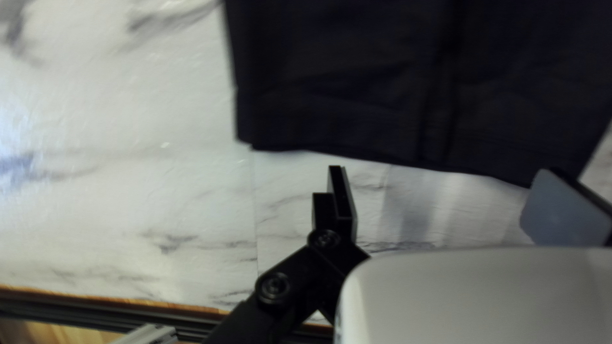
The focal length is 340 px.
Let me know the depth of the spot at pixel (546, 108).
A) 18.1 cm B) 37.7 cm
A
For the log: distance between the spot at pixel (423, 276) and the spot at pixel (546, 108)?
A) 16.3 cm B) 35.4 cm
A
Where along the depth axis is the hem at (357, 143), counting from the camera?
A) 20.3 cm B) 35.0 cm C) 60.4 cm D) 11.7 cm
A
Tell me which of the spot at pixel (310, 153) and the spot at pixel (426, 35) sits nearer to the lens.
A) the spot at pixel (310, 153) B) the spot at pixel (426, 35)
B
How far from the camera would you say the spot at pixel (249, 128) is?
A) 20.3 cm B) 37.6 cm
A
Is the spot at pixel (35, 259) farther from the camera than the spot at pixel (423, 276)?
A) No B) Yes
B
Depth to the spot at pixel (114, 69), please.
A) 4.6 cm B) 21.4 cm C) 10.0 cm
B
